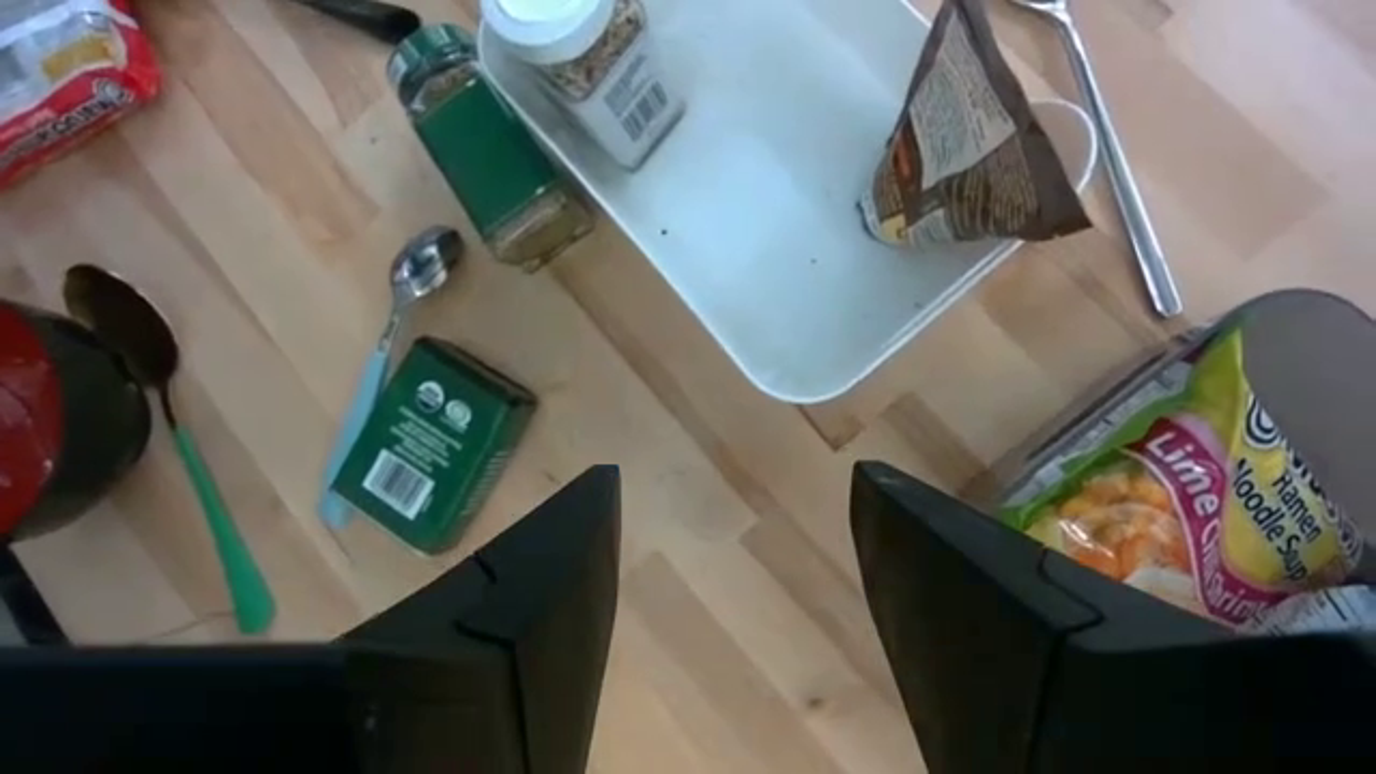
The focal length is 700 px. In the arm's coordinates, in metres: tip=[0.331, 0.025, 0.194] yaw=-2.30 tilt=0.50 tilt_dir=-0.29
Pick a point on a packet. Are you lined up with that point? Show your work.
Packet: pixel (1172, 484)
Spot straight below the gripper: (812, 463)
Offset right in the picture ~ 0.110 m
Offset up in the picture ~ -0.003 m
Picture right, in the arm's axes = (cos(yaw), sin(yaw)) = (cos(-2.30), sin(-2.30)) = (-0.666, -0.746)
Picture up, in the arm's axes = (-sin(yaw), cos(yaw)) = (0.746, -0.666)
Move = offset right * picture right + offset up * picture up = 0.110 * (-0.666, -0.746) + (-0.003) * (0.746, -0.666) = (-0.075, -0.080) m
Goal = tip + move = (0.331, 0.025) + (-0.075, -0.080) = (0.256, -0.055) m
Length of the move = sqrt((-0.075)**2 + (-0.080)**2) = 0.110 m
Lined up (within 0.02 m)? 0.110 >= 0.02, so no
